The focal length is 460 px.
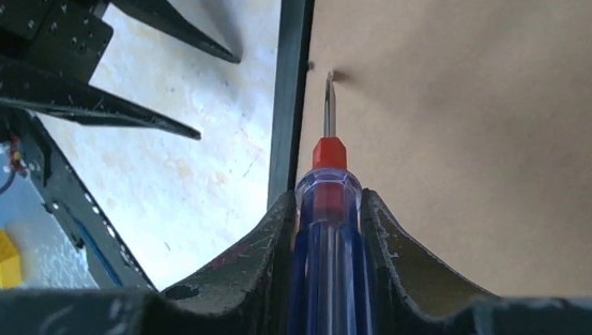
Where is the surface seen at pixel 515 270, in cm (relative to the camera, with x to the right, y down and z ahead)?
(8.9, 4.2, 18.1)

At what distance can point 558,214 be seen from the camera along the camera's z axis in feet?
0.528

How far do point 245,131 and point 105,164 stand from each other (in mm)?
238

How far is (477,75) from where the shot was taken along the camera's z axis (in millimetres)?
165

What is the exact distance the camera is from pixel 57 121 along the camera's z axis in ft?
1.723

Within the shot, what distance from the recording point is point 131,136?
405 millimetres

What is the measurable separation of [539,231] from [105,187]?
428 mm

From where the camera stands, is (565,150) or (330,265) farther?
(565,150)

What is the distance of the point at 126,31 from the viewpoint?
0.350 meters

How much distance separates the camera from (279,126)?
246mm

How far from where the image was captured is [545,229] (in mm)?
166

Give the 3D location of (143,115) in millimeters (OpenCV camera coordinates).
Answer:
(-77, -27, 245)

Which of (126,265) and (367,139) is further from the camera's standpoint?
(126,265)

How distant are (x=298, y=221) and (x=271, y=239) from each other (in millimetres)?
22

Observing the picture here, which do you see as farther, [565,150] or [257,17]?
[257,17]

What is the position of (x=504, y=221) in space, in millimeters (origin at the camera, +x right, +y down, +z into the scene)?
(82, 21, 177)

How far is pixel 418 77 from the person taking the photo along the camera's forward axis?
18.3 cm

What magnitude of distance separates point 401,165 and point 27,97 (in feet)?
0.563

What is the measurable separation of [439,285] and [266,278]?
3.0 centimetres

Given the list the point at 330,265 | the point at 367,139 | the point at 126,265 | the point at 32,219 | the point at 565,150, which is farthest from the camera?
the point at 32,219

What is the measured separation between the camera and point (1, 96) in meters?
0.214

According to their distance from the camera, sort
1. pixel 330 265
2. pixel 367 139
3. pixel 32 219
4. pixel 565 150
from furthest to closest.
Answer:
pixel 32 219 → pixel 367 139 → pixel 565 150 → pixel 330 265

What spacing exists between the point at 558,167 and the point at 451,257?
0.213 ft
